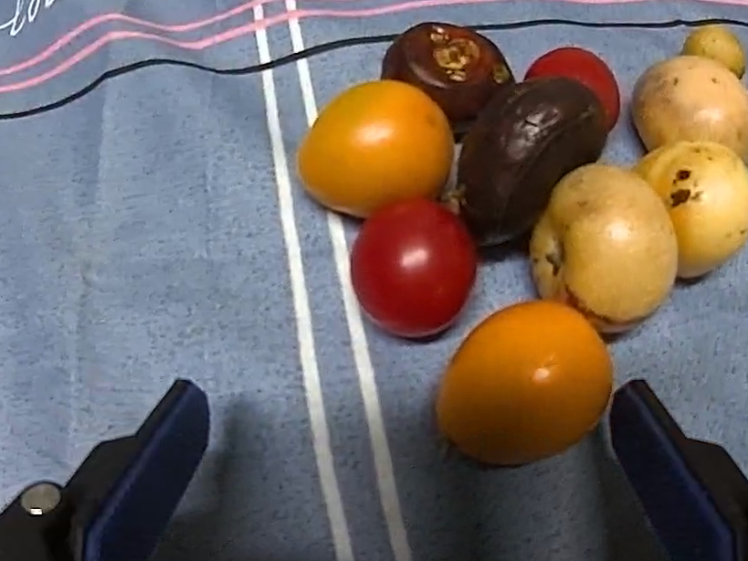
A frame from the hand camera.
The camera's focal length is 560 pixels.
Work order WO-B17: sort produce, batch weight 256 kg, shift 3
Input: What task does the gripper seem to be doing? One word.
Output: Grasping
Input: Give your best guess for how wide the orange fruit seen at (524, 382) is. Tell me briefly.
Output: Roughly 38 millimetres.
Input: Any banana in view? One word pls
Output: No
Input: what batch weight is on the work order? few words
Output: 256 kg
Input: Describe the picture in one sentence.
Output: A two-fingered gripper is over a blue cloth with white, pink and black lines, with a cluster of orange, red, yellowish and dark brown fruit on it.
